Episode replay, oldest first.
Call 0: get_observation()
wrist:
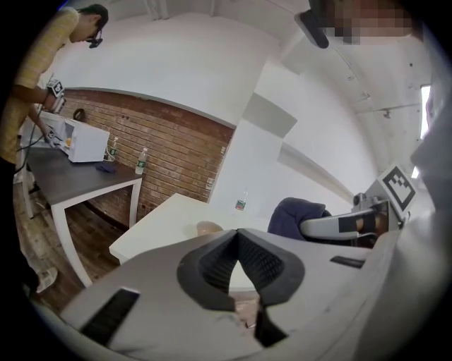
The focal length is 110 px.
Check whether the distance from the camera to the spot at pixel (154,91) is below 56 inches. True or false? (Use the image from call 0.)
true
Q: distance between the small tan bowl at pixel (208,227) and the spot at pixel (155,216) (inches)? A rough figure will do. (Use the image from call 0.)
9
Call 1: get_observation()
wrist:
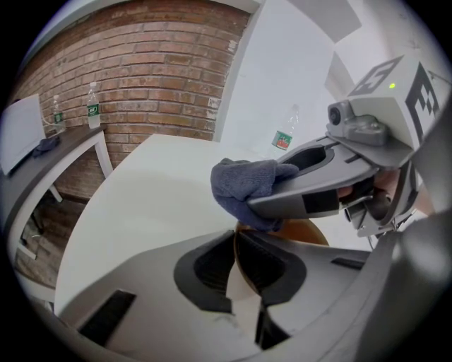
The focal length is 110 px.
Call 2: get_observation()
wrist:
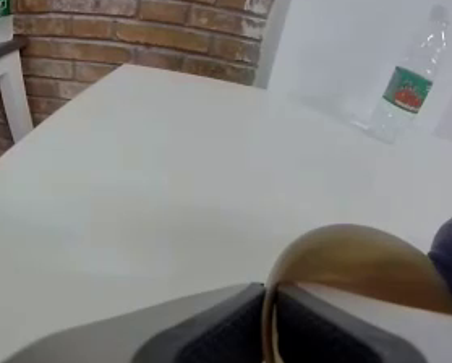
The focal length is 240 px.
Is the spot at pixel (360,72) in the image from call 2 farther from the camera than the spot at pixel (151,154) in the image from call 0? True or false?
false
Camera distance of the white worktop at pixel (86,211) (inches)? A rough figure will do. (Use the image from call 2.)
6
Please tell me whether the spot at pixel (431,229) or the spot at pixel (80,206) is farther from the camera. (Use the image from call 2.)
spot at pixel (431,229)
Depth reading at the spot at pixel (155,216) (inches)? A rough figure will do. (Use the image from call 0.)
15
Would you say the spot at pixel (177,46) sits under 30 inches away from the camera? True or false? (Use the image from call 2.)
true
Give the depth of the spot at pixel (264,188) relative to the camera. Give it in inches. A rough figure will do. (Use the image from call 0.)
33
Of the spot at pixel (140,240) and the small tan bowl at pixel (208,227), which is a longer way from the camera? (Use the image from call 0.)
small tan bowl at pixel (208,227)
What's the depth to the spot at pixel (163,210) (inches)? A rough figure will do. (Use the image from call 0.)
17
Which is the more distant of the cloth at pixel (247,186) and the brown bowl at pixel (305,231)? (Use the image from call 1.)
brown bowl
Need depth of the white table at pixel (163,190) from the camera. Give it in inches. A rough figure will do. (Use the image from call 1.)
6
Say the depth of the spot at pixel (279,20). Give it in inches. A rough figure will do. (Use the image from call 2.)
15
